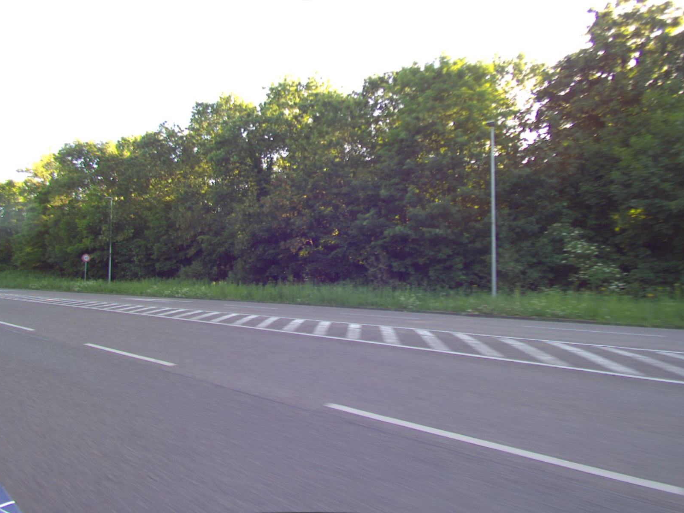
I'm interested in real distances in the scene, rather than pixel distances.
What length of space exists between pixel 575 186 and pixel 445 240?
23.3 ft

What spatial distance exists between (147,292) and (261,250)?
7.91 meters

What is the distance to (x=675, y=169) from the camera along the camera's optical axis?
65.5ft

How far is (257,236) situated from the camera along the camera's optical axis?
29320mm

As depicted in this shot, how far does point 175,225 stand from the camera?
38.0 m

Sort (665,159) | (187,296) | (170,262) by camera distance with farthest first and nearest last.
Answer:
(170,262) > (187,296) > (665,159)

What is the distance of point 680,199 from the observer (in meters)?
18.4

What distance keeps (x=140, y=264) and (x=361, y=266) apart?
80.2ft

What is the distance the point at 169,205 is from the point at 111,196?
654cm

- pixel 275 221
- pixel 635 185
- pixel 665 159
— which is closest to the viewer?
pixel 665 159

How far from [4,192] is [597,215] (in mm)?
80082

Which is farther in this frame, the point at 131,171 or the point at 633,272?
the point at 131,171

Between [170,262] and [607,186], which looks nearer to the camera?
[607,186]

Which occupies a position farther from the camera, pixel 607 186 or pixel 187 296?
pixel 187 296

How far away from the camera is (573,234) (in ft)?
73.2

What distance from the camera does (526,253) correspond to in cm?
2215

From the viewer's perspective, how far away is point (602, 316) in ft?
48.5

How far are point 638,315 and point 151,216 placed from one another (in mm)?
39663

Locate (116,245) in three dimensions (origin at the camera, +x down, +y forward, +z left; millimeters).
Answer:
(-1002, 38874, 21411)

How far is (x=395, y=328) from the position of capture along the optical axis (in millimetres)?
10711

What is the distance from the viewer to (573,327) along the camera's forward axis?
13.1 meters

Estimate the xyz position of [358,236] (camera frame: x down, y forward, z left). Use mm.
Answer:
(-1114, 24732, -951)

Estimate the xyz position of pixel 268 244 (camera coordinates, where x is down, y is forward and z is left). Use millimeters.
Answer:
(-867, 31218, 5471)
